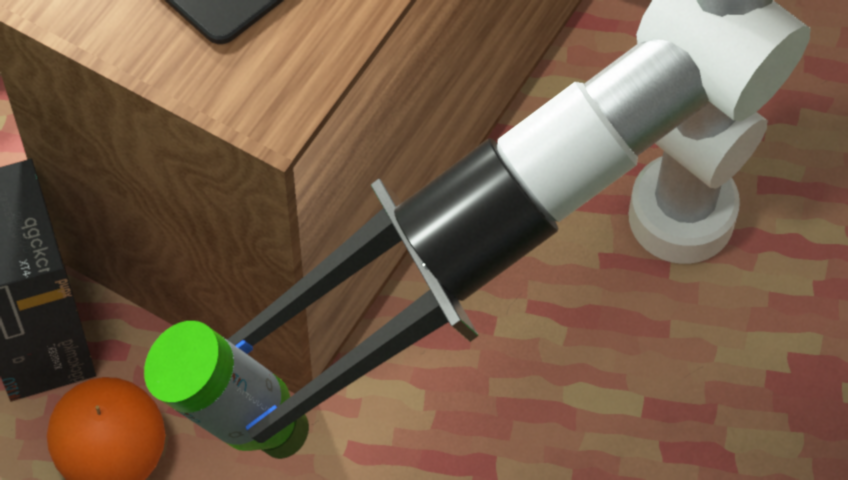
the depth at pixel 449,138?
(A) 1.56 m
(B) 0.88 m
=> A
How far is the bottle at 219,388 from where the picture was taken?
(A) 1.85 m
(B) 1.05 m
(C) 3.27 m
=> B
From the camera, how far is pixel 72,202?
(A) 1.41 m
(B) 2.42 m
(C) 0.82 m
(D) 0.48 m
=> A
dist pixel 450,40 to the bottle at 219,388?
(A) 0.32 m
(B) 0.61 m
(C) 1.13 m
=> B
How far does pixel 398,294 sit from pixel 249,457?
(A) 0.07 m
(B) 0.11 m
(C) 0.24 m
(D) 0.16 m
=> D
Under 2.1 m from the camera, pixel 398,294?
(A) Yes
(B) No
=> A
